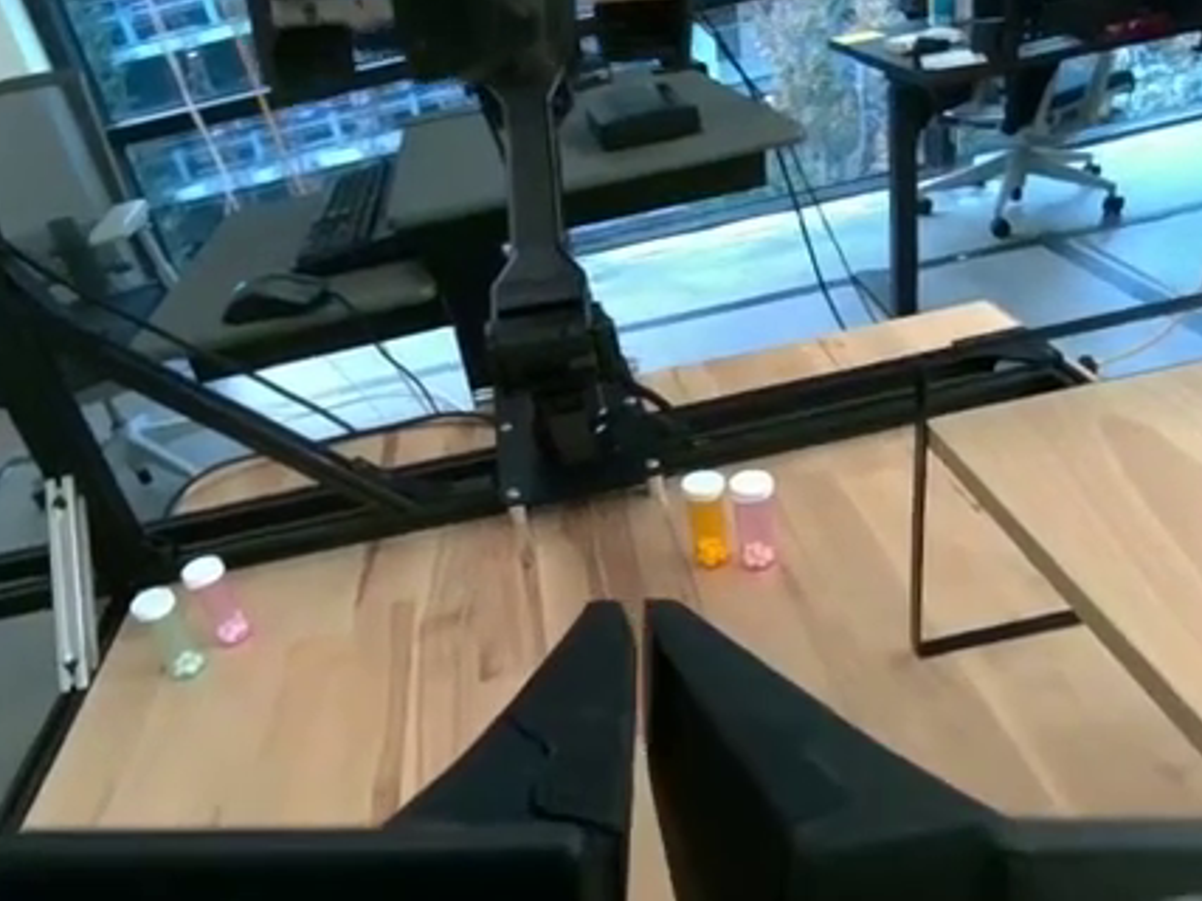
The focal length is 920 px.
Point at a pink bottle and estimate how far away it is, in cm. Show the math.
Pixel: (206, 572)
Opposite edges: (196, 558), (233, 643)
Apparent size = √((233 − 196)² + (643 − 558)²) = 93 px
True size ≈ 6.4 cm
Depth = focal length × true size ÷ apparent size = 920 × 6.4 ÷ 93 = 63.3 cm
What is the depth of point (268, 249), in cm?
118.3
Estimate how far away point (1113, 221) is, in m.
2.94
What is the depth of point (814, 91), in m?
3.38
